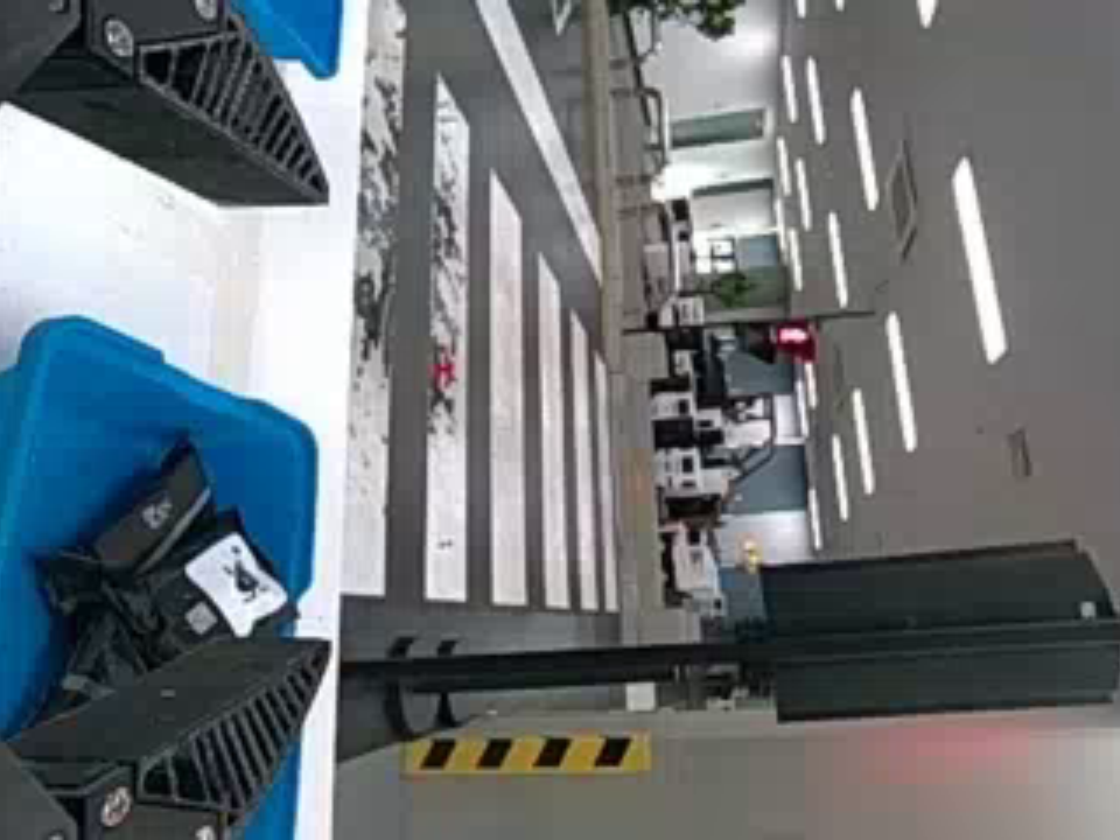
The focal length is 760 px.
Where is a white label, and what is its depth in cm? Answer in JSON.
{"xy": [225, 572], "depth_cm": 46.4}
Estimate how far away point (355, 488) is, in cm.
229.9
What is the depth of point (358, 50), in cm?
88.3
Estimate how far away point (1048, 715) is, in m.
2.35
